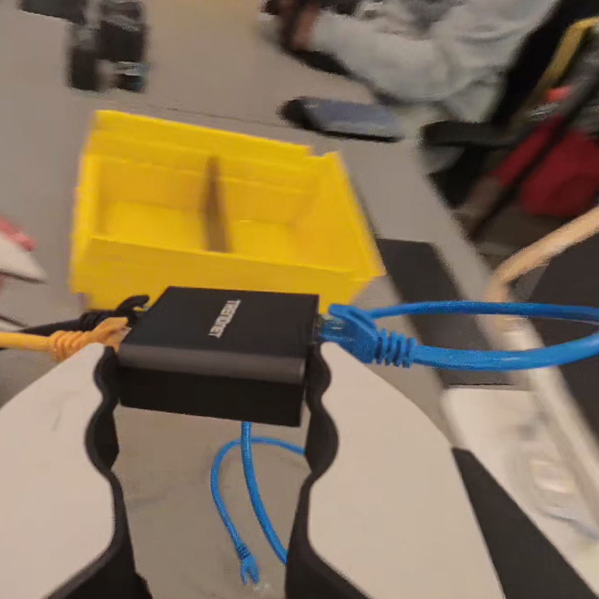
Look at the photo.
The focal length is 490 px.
Of the pair the spot at column 549, row 174 and the spot at column 585, row 41, the one farther out is the spot at column 549, row 174.
Relative to the camera, the spot at column 399, row 29 sits at a depth of 130.5cm.
In terms of distance to the camera, between the spot at column 34, row 239 and the spot at column 296, row 378 the larger belongs to the spot at column 34, row 239.
The spot at column 585, row 41 lies at a distance from the spot at column 577, row 488 of about 116.9cm.
Of the two, the spot at column 505, row 562 and the spot at column 577, row 488, the one nearest the camera is the spot at column 505, row 562.
The actual distance between the spot at column 296, row 378 and the spot at column 549, row 174 is close to 271.3cm.
The actual distance between the spot at column 399, row 29 and the spot at column 34, row 239 is close to 106.6cm.
